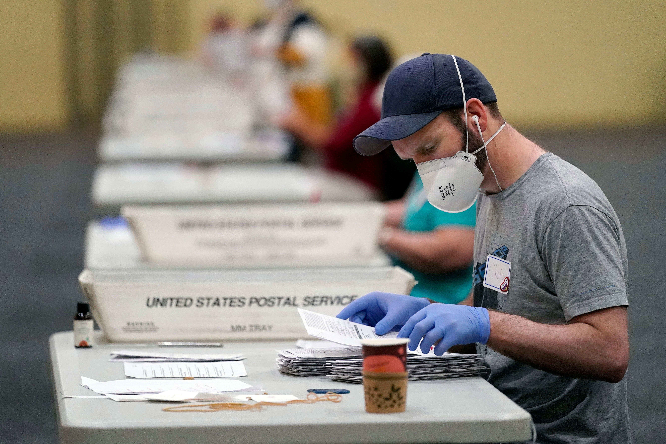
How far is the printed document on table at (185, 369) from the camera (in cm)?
734.6
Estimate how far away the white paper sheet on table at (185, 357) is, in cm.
744.6
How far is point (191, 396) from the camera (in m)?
7.118
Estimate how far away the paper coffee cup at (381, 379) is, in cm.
702.6
